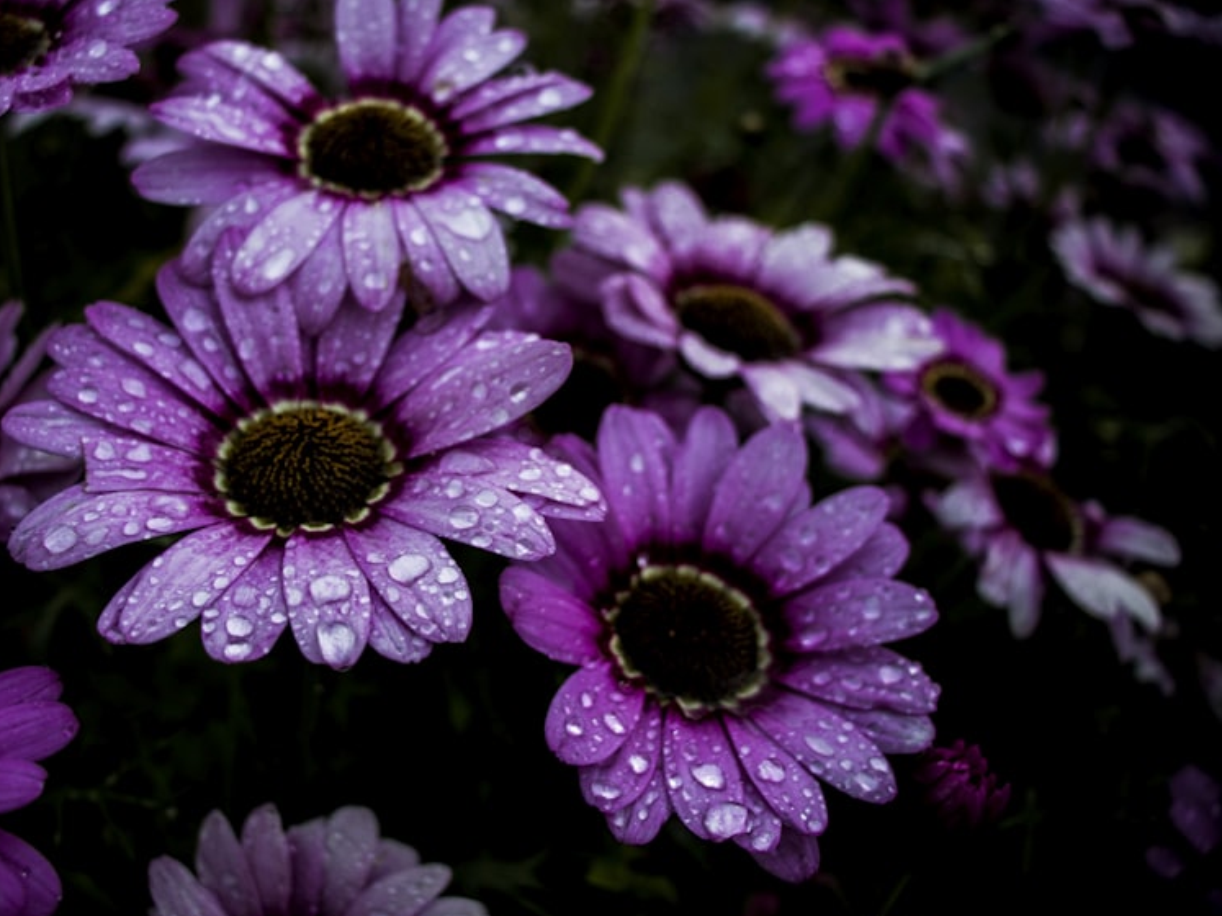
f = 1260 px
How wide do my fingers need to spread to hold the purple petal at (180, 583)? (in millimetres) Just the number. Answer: 7
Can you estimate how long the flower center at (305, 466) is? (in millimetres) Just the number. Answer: 20
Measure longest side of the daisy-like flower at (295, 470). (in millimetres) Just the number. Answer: 64
